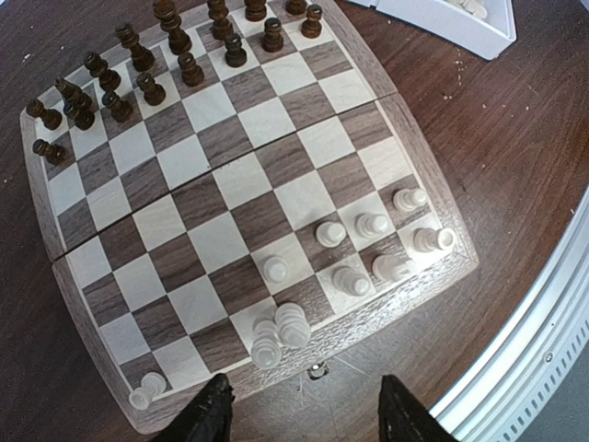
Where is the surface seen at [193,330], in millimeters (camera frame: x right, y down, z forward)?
(-71, 65, 184)

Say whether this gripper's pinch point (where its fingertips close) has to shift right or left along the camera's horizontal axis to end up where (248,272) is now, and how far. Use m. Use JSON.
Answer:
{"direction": "left", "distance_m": 0.035}

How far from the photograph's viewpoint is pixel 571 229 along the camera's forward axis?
245mm

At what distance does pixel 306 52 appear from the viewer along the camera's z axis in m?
0.20

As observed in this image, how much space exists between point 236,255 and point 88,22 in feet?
0.95

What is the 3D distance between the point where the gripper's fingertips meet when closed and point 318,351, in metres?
0.10

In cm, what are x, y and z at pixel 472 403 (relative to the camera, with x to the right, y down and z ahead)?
(15.3, 15.7, 22.2)

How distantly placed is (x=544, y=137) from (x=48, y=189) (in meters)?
0.46

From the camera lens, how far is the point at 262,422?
0.21 m

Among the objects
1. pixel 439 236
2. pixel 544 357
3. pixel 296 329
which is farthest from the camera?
pixel 544 357

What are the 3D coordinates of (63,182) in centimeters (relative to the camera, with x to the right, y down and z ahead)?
(-17.8, -3.5, 18.1)

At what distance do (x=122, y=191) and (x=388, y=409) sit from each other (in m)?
0.20

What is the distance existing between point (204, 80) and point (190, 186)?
0.08m

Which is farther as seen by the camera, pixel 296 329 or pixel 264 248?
pixel 264 248

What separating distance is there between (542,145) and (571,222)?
88mm

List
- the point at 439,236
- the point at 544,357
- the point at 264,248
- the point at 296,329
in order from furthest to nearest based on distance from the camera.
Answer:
the point at 544,357 > the point at 264,248 > the point at 439,236 > the point at 296,329

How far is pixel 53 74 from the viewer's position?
0.688 ft

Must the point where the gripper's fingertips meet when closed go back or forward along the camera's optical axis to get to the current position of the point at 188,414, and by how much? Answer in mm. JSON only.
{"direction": "back", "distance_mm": 27}

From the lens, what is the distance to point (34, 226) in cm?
20.0

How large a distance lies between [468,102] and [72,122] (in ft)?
1.11

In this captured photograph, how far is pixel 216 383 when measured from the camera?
0.273ft

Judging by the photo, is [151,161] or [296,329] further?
[151,161]

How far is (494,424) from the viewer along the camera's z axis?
220 mm

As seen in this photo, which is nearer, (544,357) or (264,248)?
(264,248)

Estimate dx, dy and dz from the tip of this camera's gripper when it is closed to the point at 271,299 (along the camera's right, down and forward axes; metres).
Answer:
(-0.021, -0.009, 0.098)

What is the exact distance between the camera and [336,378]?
21.5 centimetres

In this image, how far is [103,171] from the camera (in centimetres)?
18.5
